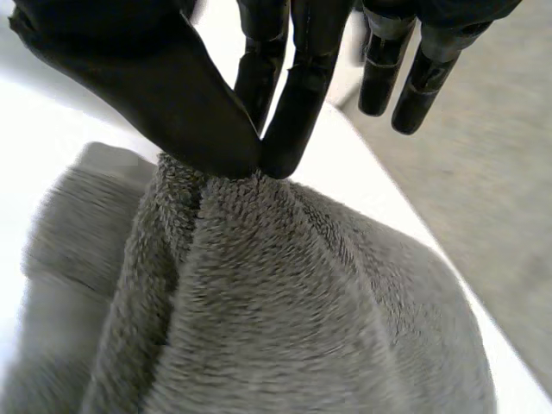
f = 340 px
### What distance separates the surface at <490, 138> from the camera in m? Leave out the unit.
0.648

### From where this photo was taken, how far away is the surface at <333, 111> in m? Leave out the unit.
0.890

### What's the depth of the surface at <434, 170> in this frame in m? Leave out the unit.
0.719

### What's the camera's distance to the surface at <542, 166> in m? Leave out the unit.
0.576

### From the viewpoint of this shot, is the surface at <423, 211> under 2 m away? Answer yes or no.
Yes

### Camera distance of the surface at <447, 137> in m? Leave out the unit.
0.713

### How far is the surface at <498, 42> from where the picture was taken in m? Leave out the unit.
0.672

